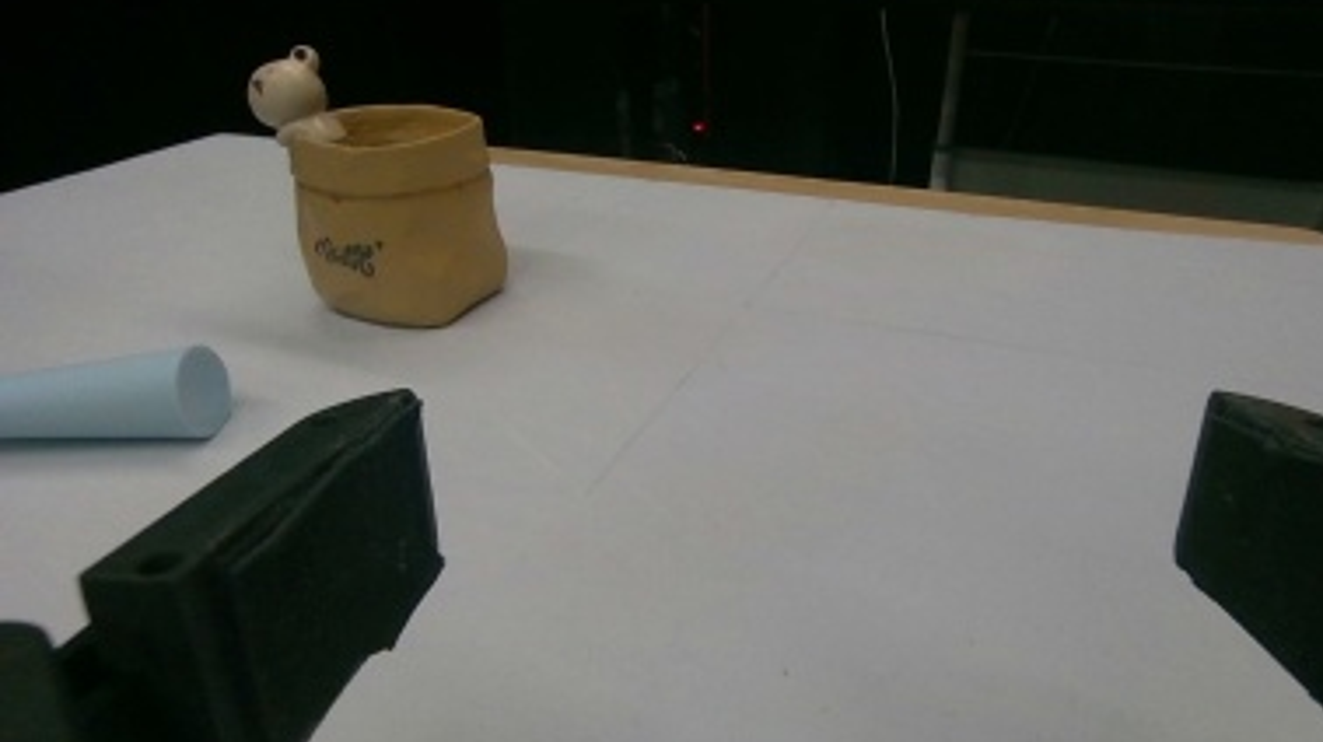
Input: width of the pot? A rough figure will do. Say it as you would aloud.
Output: Eight centimetres
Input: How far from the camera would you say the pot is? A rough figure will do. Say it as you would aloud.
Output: Twenty-nine centimetres
